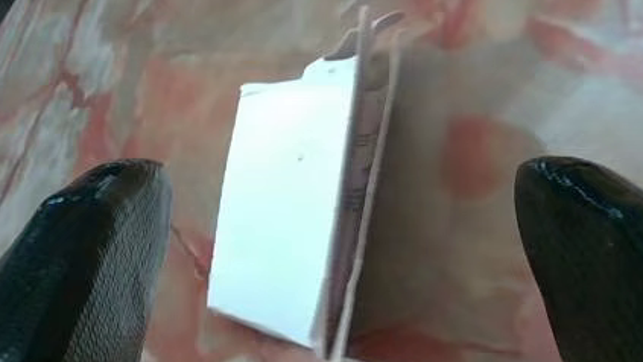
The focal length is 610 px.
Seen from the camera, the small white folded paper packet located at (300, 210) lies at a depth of 19 centimetres.
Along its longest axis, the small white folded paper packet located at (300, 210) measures 9 centimetres.
